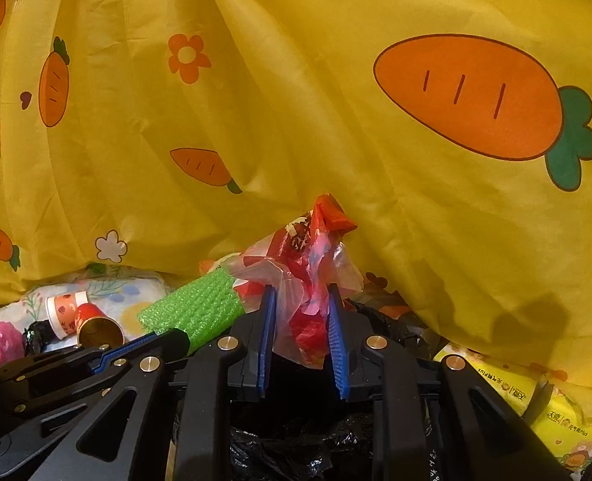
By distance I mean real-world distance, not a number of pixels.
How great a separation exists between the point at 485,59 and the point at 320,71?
157mm

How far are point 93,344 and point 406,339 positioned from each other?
15.23 inches

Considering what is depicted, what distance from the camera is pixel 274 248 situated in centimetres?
13.3

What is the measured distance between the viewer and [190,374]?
6.6 cm

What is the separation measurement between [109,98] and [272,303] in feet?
1.705

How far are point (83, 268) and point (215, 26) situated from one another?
1.745 ft

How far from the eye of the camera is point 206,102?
0.338m

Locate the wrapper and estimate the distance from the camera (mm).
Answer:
(306,276), 133 mm

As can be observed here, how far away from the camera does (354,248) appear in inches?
14.85

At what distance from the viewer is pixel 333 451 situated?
12.2cm

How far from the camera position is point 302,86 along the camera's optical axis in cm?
21.6

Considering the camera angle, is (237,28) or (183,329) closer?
(183,329)

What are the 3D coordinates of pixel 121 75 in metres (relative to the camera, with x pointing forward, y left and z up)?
(0.338, 0.335, 0.309)

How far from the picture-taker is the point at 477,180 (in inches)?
5.78

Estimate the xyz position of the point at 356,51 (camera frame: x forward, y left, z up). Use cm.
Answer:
(16.2, -4.7, 14.8)

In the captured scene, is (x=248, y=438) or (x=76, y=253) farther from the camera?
(x=76, y=253)

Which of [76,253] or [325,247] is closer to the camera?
[325,247]

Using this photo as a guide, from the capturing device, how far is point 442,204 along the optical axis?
19.0 cm
